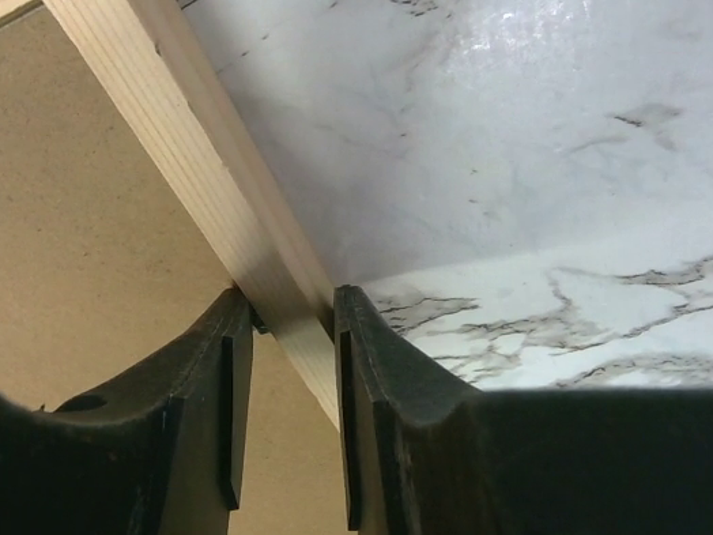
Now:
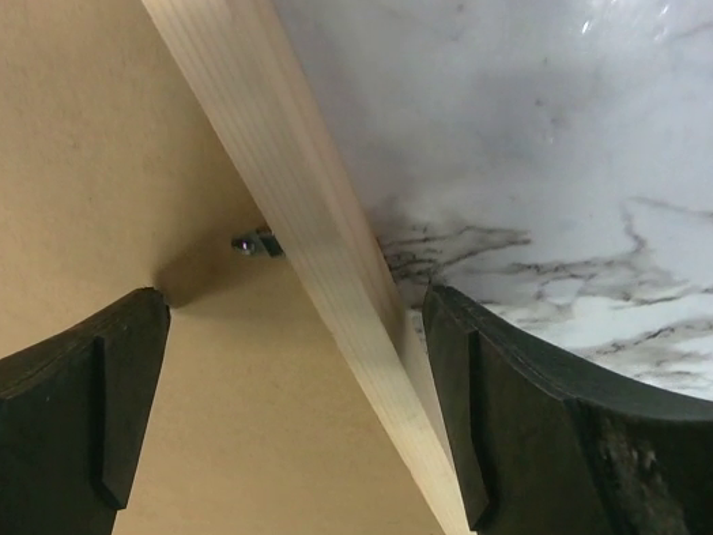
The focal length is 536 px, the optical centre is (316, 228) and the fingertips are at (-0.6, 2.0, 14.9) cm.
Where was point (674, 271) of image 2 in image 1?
[597, 322]
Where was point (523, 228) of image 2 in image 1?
[471, 296]
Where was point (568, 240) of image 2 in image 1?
[508, 303]
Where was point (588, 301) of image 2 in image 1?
[531, 350]
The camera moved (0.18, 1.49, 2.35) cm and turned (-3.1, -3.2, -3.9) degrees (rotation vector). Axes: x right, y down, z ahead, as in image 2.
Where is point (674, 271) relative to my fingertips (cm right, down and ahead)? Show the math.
In image 1: (597, 322)
Lens distortion: small
Without the rotation = (597, 322) rotated by (3.1, 3.2, 3.9) degrees = (627, 315)
Disparity in x = 627 − 674 = -47 px
Pixels from centre = 627 − 316 = 311 px
Depth = (focal length × move right − pixels from centre × move ahead) ÷ disparity = (536 × 0.18 − 311 × 2.35) ÷ (-47) = (96.48 − 730.85) ÷ (-47) = -634.37 ÷ (-47) = 13.5 cm
Right of the camera = (x − centre x) × depth ÷ focal length = (674 − 316) × 13.5 ÷ 536 = 9.0 cm
Down from the camera = (y − centre y) × depth ÷ focal length = (271 − 228) × 13.5 ÷ 536 = 1.1 cm
Offset = (right, down, depth) − fingertips = (9.0, 1.1, 13.5) − (-0.6, 2.0, 14.9) = (9.6, -0.9, -1.4) cm
Would closing now pinch that exact spot? no
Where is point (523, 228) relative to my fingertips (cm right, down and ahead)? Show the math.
In image 1: (471, 296)
Lens distortion: small
Without the rotation = (471, 296) rotated by (3.1, 3.2, 3.9) degrees = (499, 279)
Disparity in y = 279 − 228 = 51 px
Pixels from centre = 279 − 228 = 51 px
Depth = (focal length × move down − pixels from centre × move ahead) ÷ disparity = (536 × 1.49 − 51 × 2.35) ÷ 51 = (798.64 − 119.85) ÷ 51 = 678.79 ÷ 51 = 13.3 cm
Right of the camera = (x − centre x) × depth ÷ focal length = (523 − 316) × 13.3 ÷ 536 = 5.1 cm
Down from the camera = (y − centre y) × depth ÷ focal length = (228 − 228) × 13.3 ÷ 536 = 0.0 cm
Offset = (right, down, depth) − fingertips = (5.1, 0.0, 13.3) − (-0.6, 2.0, 14.9) = (5.7, -2.0, -1.6) cm
Would closing now pinch that exact spot? no
